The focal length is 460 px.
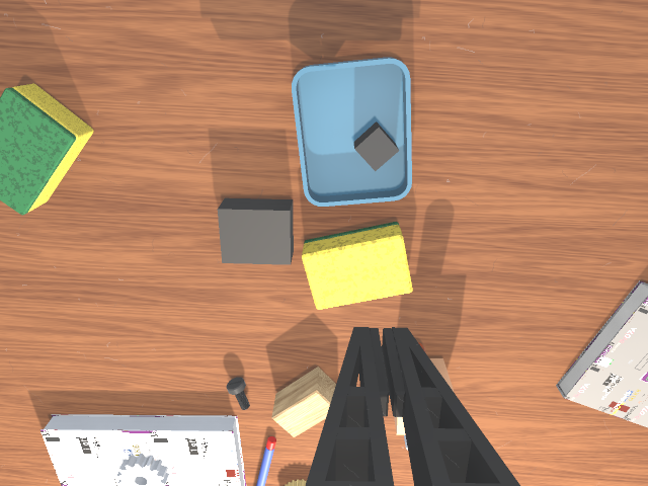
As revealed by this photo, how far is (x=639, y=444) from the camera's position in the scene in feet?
1.651

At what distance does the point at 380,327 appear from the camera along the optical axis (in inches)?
17.65

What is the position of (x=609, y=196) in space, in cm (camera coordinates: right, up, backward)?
(24.1, 3.9, -38.6)

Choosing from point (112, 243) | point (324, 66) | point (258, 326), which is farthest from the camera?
point (258, 326)

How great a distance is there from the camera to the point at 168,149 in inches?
14.96

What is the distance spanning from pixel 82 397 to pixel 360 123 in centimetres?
41.5

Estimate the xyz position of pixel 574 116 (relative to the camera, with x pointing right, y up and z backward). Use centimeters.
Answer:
(19.7, 9.9, -36.0)

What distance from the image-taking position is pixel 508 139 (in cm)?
36.9

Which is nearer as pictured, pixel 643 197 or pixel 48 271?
pixel 643 197

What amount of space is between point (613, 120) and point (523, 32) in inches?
4.04

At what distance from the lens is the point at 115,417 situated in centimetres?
50.5

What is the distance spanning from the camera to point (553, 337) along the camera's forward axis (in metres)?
0.447

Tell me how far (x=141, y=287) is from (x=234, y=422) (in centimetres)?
18.2

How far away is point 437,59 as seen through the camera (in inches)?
13.60

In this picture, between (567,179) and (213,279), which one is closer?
(567,179)

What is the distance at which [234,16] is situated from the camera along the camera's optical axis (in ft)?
1.106

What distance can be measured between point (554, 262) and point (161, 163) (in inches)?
14.04
